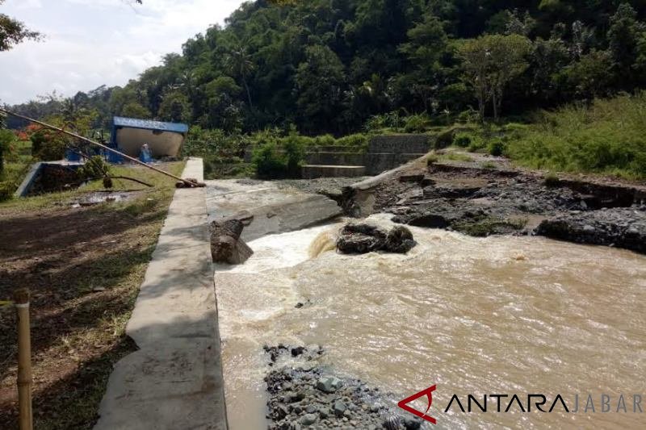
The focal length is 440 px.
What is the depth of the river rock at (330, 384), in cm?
390.0
